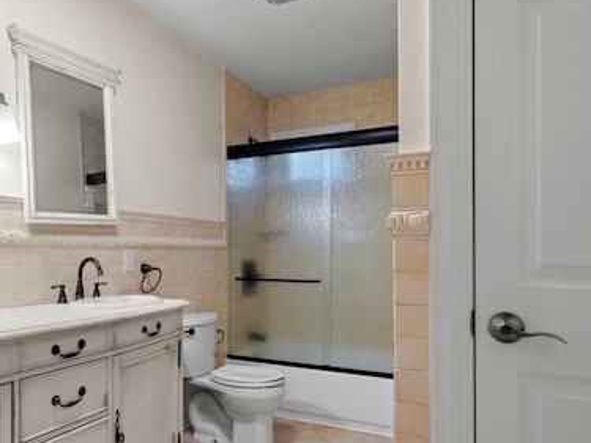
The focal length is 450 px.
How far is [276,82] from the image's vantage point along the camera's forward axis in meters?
3.78

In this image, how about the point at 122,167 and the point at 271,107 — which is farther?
the point at 271,107

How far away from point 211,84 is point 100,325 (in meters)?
2.26

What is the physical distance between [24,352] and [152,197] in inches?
58.1

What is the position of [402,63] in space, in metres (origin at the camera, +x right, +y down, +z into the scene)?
(0.29, -0.44, 1.36)

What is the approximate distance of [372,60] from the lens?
11.3ft

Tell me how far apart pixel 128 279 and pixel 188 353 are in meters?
0.55

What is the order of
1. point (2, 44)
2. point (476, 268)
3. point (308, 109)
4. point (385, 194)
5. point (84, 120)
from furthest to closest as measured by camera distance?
point (308, 109) > point (385, 194) > point (84, 120) > point (2, 44) > point (476, 268)

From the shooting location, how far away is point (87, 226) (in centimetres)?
208

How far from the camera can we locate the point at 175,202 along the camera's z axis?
2.80m

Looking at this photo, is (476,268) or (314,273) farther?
(314,273)

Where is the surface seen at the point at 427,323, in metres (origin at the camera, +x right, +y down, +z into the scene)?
(0.34, 0.27, 1.24)

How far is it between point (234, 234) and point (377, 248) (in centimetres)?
106

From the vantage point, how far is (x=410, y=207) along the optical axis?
127 centimetres

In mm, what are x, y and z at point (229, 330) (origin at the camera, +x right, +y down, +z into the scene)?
(-508, 821, 3310)

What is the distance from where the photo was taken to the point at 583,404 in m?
1.13

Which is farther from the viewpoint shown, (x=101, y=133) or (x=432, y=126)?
(x=101, y=133)

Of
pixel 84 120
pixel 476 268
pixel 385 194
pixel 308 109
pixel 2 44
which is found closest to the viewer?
pixel 476 268

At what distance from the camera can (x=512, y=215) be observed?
3.93 ft

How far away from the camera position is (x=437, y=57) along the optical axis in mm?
1260

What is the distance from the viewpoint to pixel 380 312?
9.98ft

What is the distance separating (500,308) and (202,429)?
6.49 ft

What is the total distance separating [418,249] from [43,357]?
1123 millimetres
